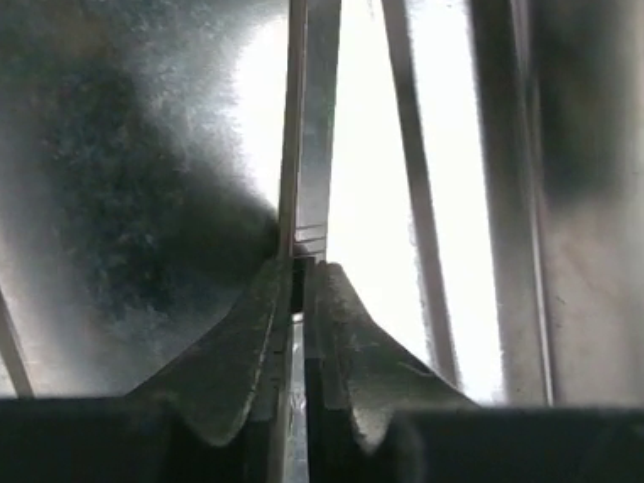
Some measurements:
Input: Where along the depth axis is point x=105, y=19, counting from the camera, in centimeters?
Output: Approximately 13.4 centimeters.
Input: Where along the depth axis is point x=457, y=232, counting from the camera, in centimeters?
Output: Approximately 17.0 centimeters.
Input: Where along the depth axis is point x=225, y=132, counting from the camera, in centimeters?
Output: Approximately 14.7 centimeters.
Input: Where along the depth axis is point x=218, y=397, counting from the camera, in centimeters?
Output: Approximately 7.9 centimeters.
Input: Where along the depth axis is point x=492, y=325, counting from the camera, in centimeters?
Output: Approximately 18.3 centimeters.
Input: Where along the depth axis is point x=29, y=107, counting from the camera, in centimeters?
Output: Approximately 13.6 centimeters.
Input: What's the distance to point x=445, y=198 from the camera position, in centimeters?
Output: Point x=445, y=198 sits about 16.6 centimeters away.
